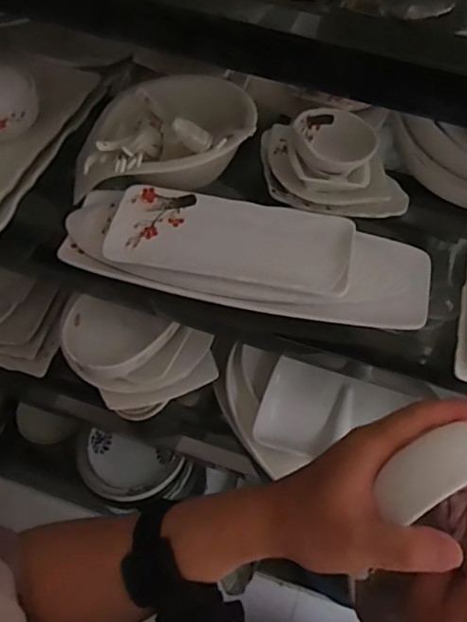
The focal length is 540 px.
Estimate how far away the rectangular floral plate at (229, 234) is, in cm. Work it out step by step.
Edge pixels: (111, 221), (349, 261)
Physical size ~ 30.9 cm
Size in pixels = sqrt((349 - 111)**2 + (261 - 221)**2) = 241 px
Depth = focal length * physical size / size in pixels = 540 * 30.9 / 241 = 69.2 cm
